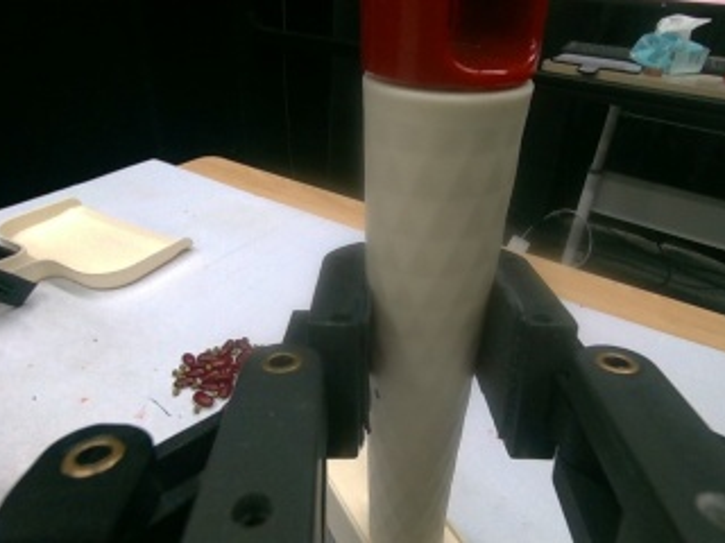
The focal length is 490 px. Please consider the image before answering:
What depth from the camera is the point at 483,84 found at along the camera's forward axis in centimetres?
6.5

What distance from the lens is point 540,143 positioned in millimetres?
1664

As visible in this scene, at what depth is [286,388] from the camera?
0.067 m

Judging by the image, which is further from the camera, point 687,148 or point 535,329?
point 687,148

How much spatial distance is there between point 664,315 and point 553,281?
107mm

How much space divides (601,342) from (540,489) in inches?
6.31

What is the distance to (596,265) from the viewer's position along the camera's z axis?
176.0 cm

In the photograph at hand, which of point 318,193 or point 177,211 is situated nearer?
point 177,211

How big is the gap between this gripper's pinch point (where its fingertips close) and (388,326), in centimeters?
2.4

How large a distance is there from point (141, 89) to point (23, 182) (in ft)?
1.269

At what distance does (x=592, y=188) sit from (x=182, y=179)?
1.312 meters

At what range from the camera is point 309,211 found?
613 mm

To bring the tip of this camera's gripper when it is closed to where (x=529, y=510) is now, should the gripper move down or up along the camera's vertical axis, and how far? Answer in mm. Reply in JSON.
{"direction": "down", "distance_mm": 129}

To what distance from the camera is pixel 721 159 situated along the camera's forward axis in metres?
1.375

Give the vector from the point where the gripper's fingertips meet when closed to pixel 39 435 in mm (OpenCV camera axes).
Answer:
(-212, 93, 196)

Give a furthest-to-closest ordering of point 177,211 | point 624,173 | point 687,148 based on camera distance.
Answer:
point 624,173 > point 687,148 > point 177,211

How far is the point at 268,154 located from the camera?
1.668 metres

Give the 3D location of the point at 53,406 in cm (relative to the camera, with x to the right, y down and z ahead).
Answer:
(-20.4, 8.9, 32.8)

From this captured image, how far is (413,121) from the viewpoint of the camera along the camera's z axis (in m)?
0.068

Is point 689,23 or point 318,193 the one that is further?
point 689,23

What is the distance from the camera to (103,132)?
1274 mm

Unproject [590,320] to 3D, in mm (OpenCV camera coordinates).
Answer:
(199, 43, 422)

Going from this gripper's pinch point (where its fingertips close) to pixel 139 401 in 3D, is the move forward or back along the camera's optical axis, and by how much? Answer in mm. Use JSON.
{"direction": "forward", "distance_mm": 222}

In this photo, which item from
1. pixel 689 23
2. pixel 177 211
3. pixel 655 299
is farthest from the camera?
pixel 689 23

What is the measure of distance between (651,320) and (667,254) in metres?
1.605

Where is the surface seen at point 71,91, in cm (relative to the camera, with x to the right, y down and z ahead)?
(-68.6, -42.5, 117.6)

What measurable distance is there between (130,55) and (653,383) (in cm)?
148.0
